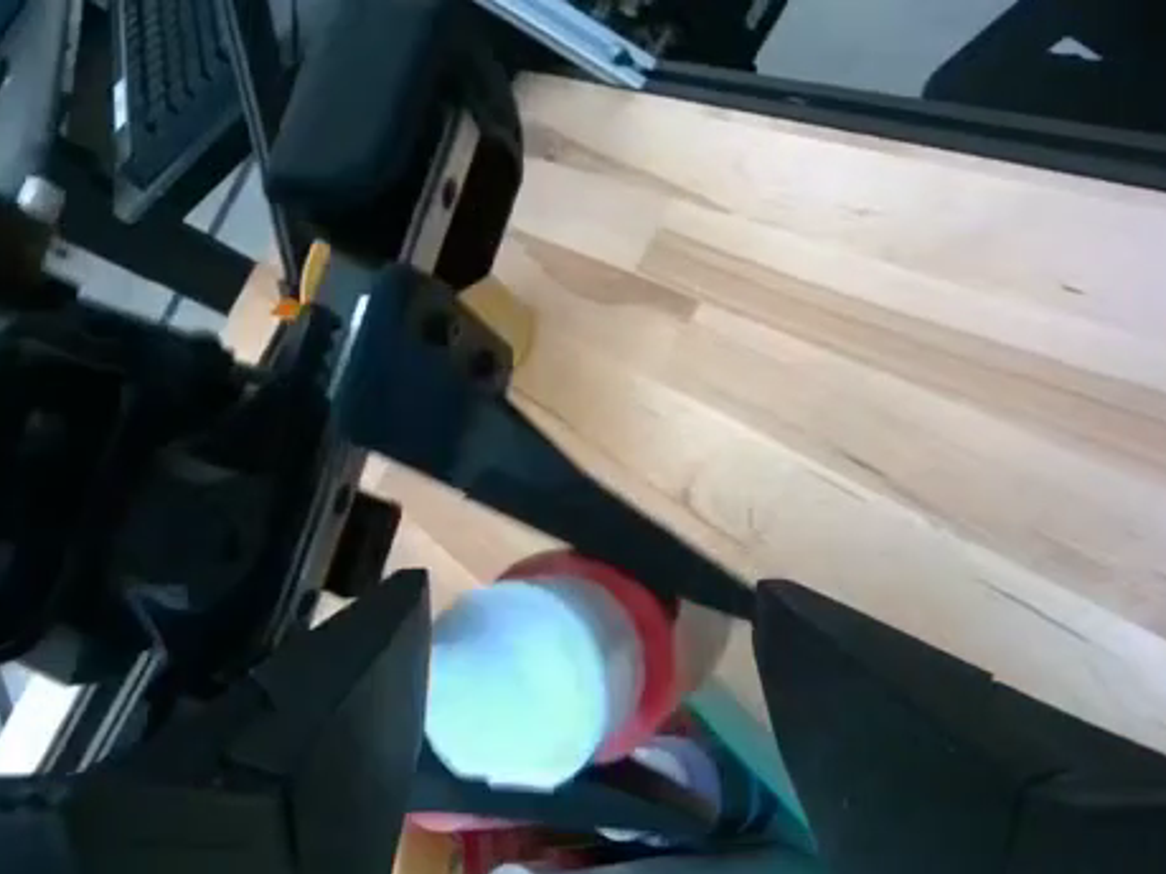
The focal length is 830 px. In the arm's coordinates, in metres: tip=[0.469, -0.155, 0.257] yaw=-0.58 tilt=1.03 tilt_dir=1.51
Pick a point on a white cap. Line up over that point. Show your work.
White cap: pixel (516, 684)
Going straight down, the gripper lands at: (596, 608)
Gap right in the picture ≈ -0.009 m
Gap up in the picture ≈ -0.010 m
Picture right, in the arm's axes = (cos(yaw), sin(yaw)) = (cos(-0.58), sin(-0.58)) = (0.836, -0.548)
Picture up, in the arm's axes = (-sin(yaw), cos(yaw)) = (0.548, 0.836)
Move = gap right * picture right + gap up * picture up = -0.009 * (0.836, -0.548) + (-0.010) * (0.548, 0.836) = (-0.013, -0.003) m
Goal = tip + move = (0.469, -0.155) + (-0.013, -0.003) = (0.456, -0.158) m
Distance to move = sqrt((-0.013)^2 + (-0.003)^2) = 0.013 m
Already lined up (within 0.02 m)? 0.013 < 0.02, so yes
